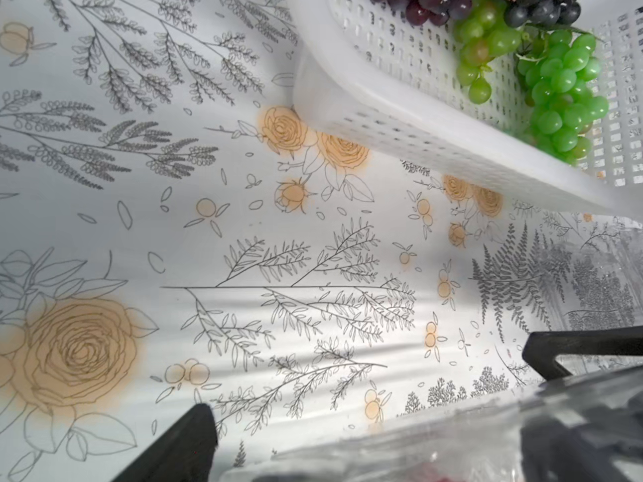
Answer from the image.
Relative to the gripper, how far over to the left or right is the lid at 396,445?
Right: 0.9 inches.
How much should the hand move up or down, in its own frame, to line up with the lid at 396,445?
Down: 5.0 inches.
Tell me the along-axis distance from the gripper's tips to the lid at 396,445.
2.8 inches.
